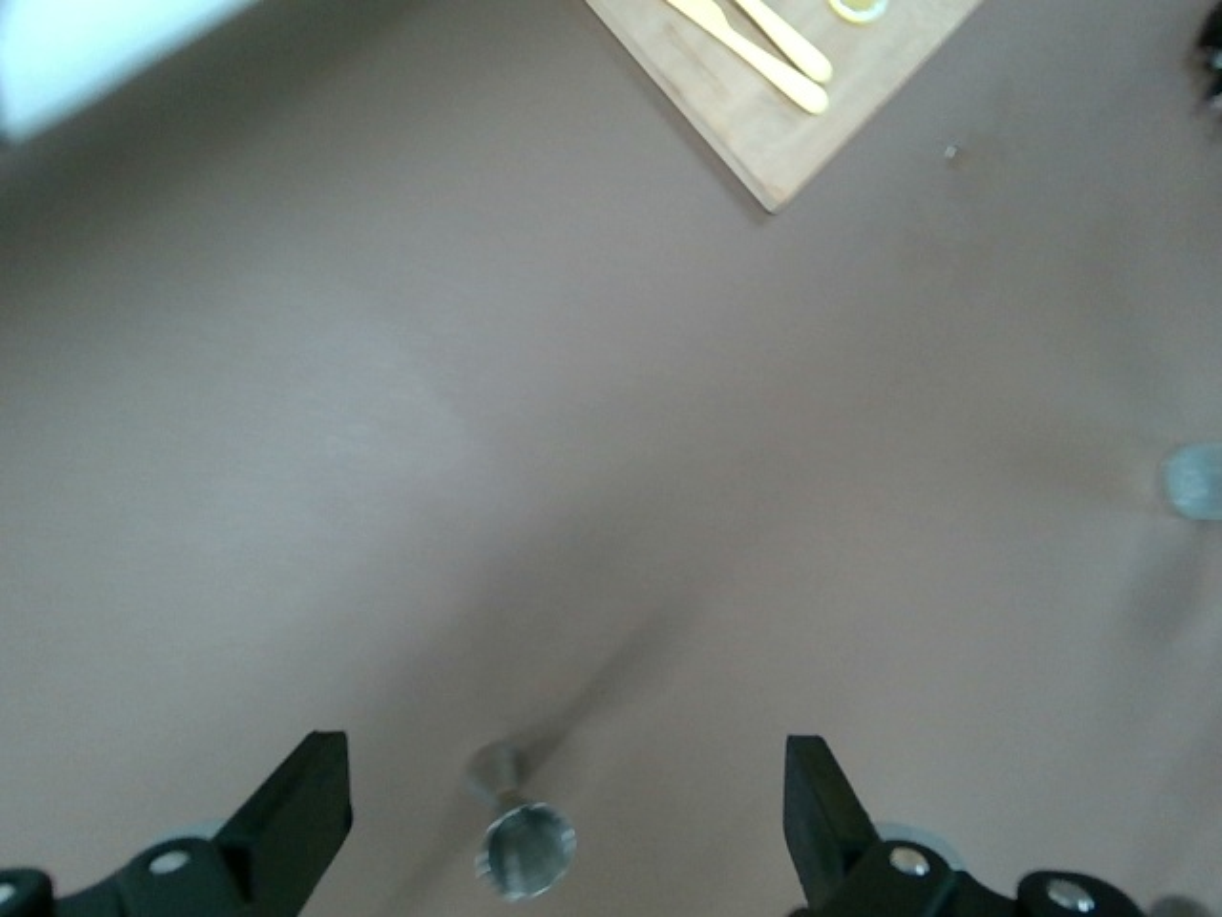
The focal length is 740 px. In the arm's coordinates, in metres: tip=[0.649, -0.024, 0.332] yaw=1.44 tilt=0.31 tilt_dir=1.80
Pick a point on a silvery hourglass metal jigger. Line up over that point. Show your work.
Silvery hourglass metal jigger: at (524, 868)
Going straight down, the gripper lands at: (458, 572)
Error right in the picture ~ 0.023 m
Error up in the picture ~ -0.146 m
Picture right, in the arm's axes = (cos(yaw), sin(yaw)) = (cos(1.44), sin(1.44)) = (0.130, 0.991)
Picture up, in the arm's axes = (-sin(yaw), cos(yaw)) = (-0.991, 0.130)
Move = error right * picture right + error up * picture up = 0.023 * (0.130, 0.991) + (-0.146) * (-0.991, 0.130) = (0.148, 0.004) m
Goal = tip + move = (0.649, -0.024) + (0.148, 0.004) = (0.797, -0.020) m
Length of the move = sqrt(0.148**2 + 0.004**2) = 0.148 m
Lined up already (within 0.02 m)? 0.148 >= 0.02, so no
